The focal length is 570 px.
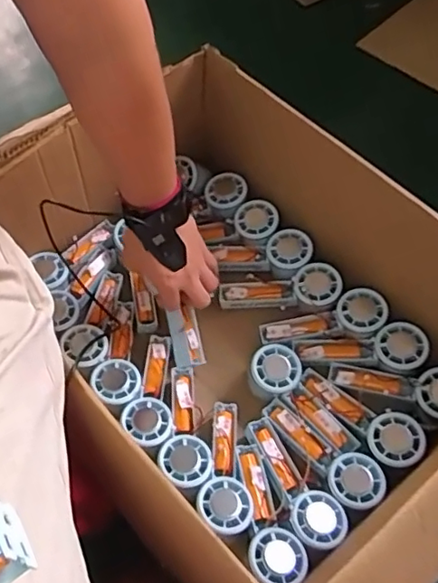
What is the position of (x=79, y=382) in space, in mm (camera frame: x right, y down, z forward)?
(-119, 78, 479)

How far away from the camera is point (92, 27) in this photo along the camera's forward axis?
1.267 ft

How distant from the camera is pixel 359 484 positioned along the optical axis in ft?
2.032

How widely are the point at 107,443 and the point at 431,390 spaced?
0.384 metres

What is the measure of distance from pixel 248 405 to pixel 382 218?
0.269 m

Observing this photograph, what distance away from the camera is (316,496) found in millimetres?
613

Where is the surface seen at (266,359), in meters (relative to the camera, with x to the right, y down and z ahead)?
(0.054, 0.080, 0.679)

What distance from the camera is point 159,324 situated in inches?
28.82

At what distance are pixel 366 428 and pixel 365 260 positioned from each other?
195 mm

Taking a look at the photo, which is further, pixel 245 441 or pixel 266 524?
pixel 245 441

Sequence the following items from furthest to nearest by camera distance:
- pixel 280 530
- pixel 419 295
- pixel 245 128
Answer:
pixel 245 128
pixel 419 295
pixel 280 530

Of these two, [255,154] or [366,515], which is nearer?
[366,515]

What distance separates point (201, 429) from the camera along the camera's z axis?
659mm

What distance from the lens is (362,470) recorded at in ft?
2.050

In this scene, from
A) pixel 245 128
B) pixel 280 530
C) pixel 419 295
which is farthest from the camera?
pixel 245 128

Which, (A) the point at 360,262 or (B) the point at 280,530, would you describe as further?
(A) the point at 360,262

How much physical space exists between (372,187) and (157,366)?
321 mm

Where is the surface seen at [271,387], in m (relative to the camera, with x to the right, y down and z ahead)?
(0.060, 0.111, 0.667)

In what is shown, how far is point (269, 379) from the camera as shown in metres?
0.671

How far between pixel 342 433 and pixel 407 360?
11.3cm

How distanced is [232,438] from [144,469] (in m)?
0.219

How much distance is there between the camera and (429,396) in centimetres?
66.5

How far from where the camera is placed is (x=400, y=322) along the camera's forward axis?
2.286 feet
